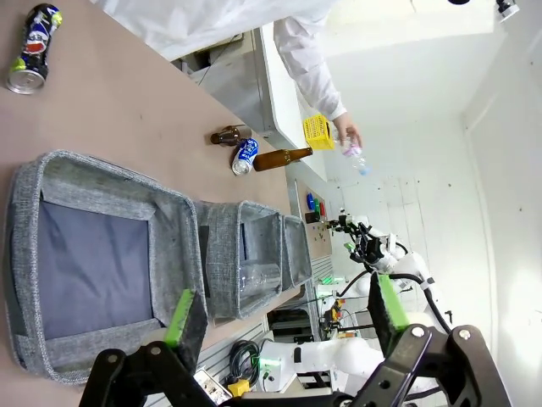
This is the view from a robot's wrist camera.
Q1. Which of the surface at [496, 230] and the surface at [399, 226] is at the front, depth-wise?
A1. the surface at [496, 230]

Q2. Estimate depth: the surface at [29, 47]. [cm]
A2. 22.8 centimetres

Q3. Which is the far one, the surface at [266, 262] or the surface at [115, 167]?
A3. the surface at [266, 262]

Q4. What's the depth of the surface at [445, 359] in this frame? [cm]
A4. 8.5 centimetres

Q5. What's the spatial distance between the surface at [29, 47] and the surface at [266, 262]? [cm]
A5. 69.7 centimetres

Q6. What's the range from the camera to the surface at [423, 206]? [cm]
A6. 324.9 centimetres

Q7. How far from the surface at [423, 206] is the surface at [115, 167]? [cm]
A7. 350.1 centimetres

